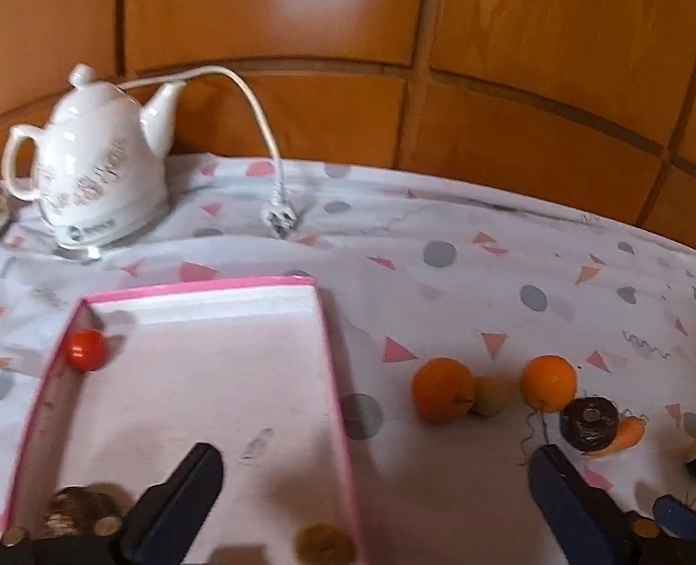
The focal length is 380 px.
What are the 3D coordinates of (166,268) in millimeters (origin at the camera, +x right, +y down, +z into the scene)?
(-157, -16, 303)

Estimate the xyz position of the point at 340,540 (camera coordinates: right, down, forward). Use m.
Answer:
(-0.005, 0.108, 0.133)

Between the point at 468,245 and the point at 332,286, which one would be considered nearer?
the point at 332,286

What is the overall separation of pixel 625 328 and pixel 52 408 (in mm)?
500

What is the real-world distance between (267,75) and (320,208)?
183 mm

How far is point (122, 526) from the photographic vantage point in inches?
2.35

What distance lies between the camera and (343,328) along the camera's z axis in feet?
0.877

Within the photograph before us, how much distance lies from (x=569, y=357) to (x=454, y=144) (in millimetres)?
296

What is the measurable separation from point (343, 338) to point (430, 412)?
0.273 feet

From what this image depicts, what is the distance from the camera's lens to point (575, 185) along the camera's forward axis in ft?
1.475

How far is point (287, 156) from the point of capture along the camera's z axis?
1.534 ft

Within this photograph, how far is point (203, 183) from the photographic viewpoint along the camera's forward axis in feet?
1.441

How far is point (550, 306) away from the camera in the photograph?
324 mm

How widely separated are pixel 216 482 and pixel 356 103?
16.90 inches

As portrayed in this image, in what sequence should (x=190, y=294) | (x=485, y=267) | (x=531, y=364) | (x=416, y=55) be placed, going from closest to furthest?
(x=531, y=364) → (x=190, y=294) → (x=485, y=267) → (x=416, y=55)

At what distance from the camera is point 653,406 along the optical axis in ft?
0.776

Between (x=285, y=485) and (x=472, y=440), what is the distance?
115 millimetres

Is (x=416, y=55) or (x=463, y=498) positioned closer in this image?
(x=463, y=498)

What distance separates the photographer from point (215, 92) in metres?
0.413

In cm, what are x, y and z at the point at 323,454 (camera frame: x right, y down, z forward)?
(-1.4, 9.3, 19.1)

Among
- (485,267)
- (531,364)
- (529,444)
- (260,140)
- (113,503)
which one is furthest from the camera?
(260,140)

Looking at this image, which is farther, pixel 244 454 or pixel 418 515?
pixel 244 454

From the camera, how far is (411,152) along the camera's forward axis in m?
0.460
